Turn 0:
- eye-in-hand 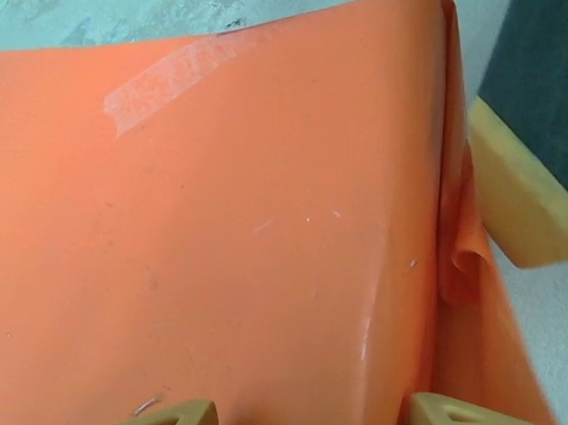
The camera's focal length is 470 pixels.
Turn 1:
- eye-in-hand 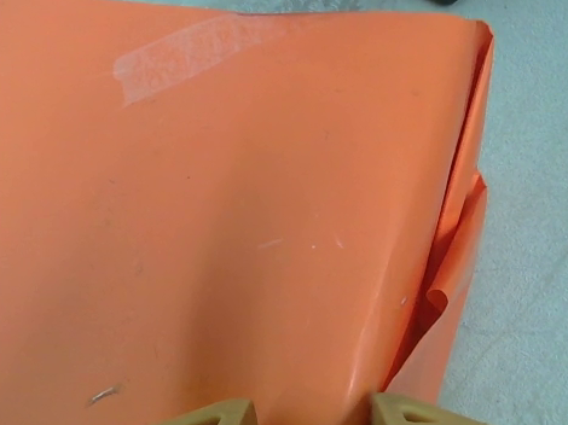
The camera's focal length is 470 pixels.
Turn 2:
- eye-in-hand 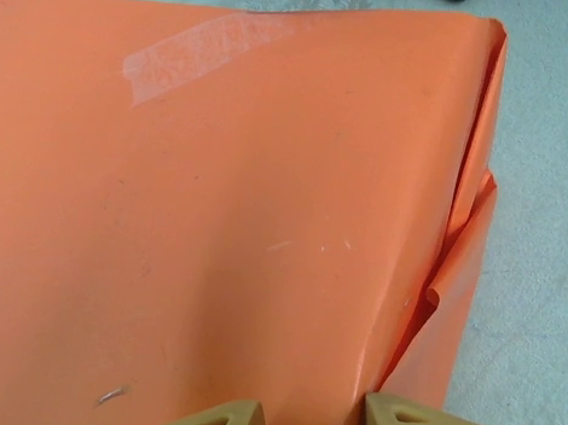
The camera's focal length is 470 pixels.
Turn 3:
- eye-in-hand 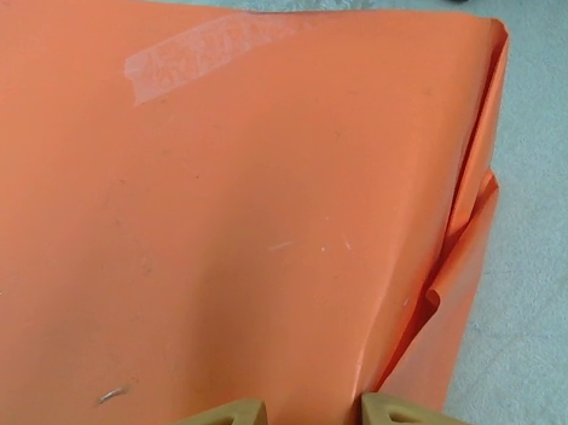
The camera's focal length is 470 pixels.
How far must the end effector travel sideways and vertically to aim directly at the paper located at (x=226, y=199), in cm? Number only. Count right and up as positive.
[-1.8, +3.5]

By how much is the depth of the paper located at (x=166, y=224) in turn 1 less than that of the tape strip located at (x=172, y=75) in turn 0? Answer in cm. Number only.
3.4

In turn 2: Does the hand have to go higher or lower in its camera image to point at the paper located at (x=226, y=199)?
up

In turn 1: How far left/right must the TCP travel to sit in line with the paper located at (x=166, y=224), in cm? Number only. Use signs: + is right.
-3.3

